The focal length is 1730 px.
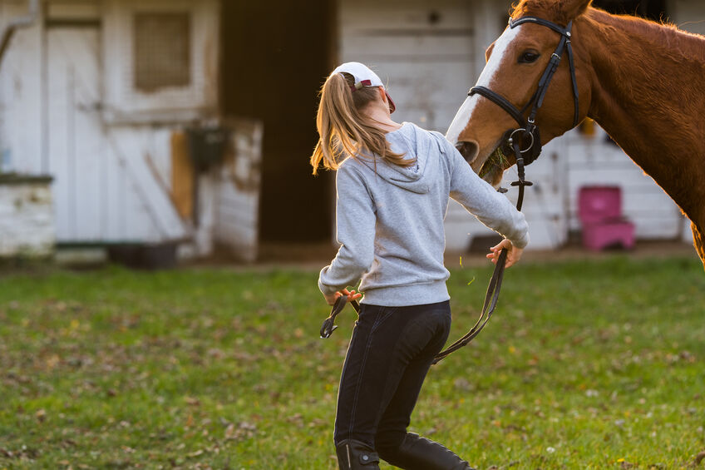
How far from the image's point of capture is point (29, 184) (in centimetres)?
1851

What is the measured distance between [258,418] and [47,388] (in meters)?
1.83

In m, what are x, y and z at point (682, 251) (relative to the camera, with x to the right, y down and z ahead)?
(3.81, 0.19, 20.06)

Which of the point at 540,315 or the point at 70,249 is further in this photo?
the point at 70,249

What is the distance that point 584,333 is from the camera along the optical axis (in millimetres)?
13305

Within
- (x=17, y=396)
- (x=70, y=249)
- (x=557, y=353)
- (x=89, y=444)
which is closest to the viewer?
(x=89, y=444)

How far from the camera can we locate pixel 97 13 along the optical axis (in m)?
20.1

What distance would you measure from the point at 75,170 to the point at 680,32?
1498 cm

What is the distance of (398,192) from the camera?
5300 mm

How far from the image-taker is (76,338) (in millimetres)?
13373

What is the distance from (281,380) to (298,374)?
255 mm

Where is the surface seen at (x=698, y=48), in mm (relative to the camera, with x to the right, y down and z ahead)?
(1169, -629, 5852)

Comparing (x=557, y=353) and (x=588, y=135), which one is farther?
(x=588, y=135)

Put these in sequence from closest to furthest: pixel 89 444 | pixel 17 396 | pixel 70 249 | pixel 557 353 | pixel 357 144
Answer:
1. pixel 357 144
2. pixel 89 444
3. pixel 17 396
4. pixel 557 353
5. pixel 70 249

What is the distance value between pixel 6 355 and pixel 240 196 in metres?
7.81

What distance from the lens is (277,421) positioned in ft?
31.2

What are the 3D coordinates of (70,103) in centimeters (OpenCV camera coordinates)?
(-329, -153, 2021)

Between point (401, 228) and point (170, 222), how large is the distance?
15378 millimetres

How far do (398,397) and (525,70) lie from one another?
3.77ft

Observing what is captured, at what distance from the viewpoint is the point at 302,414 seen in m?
9.70

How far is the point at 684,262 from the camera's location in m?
18.2

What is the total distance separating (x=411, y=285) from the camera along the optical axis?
5345 millimetres
